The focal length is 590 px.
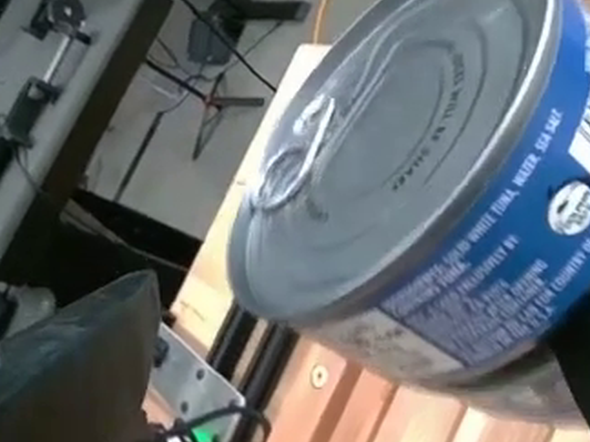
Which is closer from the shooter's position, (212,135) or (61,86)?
(61,86)

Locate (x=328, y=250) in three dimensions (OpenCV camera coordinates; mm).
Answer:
(6, 5, 107)

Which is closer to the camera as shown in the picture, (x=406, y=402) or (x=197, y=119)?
(x=406, y=402)

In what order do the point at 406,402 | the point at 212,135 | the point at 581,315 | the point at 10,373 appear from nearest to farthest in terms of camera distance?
1. the point at 10,373
2. the point at 581,315
3. the point at 406,402
4. the point at 212,135

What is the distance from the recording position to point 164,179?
97.34 inches

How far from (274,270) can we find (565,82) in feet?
0.20

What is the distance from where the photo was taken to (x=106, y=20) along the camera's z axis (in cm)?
69.0

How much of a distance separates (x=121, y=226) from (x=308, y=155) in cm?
115.0

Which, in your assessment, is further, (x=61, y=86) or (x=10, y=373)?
(x=61, y=86)

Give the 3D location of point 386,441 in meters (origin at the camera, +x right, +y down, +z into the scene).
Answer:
(0.033, 0.078, 0.212)

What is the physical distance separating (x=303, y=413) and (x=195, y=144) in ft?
7.32

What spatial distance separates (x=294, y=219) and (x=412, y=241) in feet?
0.12

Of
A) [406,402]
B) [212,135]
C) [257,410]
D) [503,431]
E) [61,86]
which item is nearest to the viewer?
[503,431]

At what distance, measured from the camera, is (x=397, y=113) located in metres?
0.11

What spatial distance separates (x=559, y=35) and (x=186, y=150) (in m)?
2.40

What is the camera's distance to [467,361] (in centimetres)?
10.1

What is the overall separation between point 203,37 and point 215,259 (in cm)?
219.6

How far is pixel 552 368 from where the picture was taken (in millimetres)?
108

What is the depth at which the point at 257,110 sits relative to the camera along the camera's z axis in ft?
7.09

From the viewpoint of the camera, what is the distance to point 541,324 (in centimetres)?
9.7

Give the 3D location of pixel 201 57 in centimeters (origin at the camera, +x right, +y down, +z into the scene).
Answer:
(-40.7, -71.6, 255.0)

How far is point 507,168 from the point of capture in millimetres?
85

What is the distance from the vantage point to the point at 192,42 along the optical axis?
8.654ft
